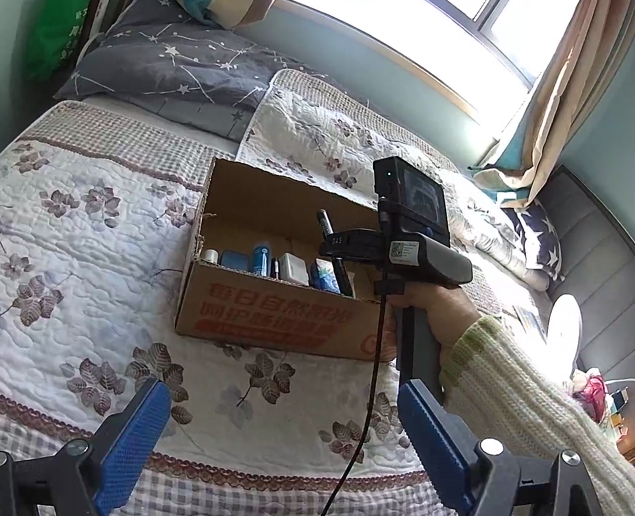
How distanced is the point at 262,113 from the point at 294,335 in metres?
0.585

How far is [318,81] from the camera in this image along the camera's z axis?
1.000 m

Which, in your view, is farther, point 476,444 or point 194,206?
point 194,206

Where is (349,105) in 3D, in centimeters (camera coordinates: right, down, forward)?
(12.6, -54.7, 104.0)

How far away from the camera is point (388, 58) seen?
107.2 cm

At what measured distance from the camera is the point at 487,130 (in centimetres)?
130.5

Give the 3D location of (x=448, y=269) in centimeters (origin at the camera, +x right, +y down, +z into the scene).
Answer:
(10.3, 0.6, 23.4)

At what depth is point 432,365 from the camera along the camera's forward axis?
0.766 feet

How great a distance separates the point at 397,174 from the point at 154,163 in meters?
0.450

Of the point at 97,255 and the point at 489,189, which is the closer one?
the point at 97,255

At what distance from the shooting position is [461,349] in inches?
8.61

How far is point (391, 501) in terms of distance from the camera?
11.42 inches

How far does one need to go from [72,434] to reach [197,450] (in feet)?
0.412

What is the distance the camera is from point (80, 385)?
8.72 inches

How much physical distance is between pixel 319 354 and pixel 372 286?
0.194m

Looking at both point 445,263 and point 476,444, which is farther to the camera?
point 445,263

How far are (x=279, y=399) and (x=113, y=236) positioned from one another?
11.99 inches

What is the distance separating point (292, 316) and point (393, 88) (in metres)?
1.192

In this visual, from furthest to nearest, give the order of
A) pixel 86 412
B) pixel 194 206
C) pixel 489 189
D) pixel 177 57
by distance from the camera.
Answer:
1. pixel 489 189
2. pixel 177 57
3. pixel 194 206
4. pixel 86 412

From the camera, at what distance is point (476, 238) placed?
3.390 feet

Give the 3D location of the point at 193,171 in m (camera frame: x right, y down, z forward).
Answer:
(-0.227, -0.167, 0.545)

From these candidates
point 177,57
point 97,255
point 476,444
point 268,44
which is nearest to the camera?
point 476,444

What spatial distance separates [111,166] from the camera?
1.446 feet
